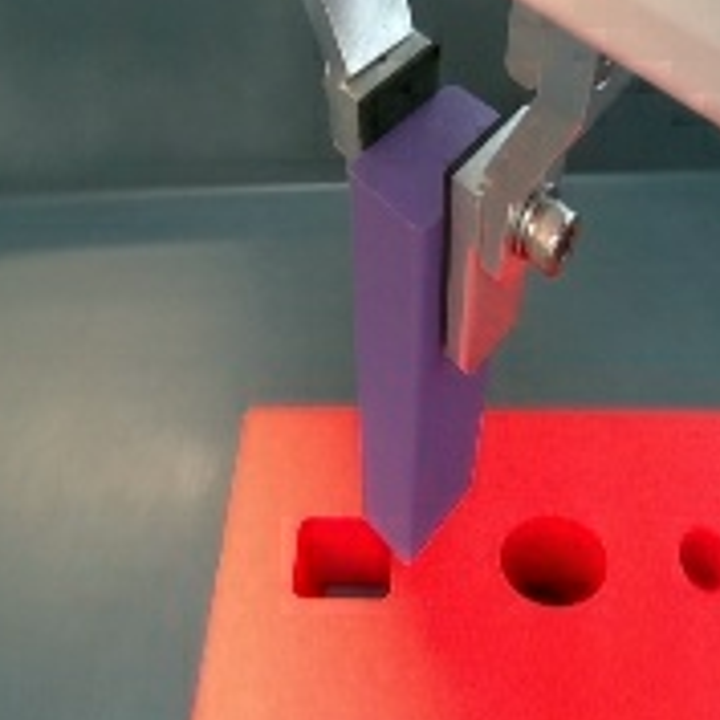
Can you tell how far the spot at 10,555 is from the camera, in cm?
About 30.1 cm.
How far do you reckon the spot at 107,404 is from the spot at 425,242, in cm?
I'd say 25.8 cm.
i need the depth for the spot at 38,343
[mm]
Roughly 361 mm.
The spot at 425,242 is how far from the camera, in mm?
123 mm.
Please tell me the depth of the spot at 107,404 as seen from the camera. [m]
Maybe 0.336 m.
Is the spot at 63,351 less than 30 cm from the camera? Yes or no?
no
